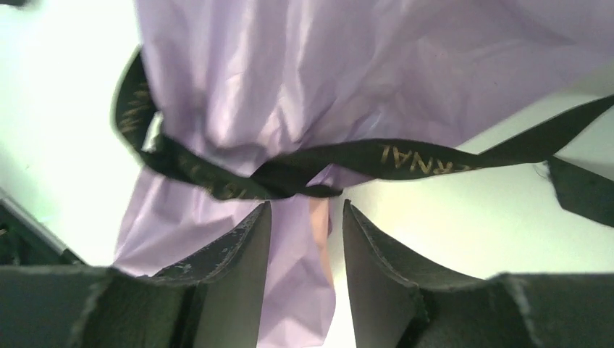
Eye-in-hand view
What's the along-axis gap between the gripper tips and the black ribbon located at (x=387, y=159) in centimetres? 2.2
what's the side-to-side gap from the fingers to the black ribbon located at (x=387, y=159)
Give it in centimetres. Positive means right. 4.0
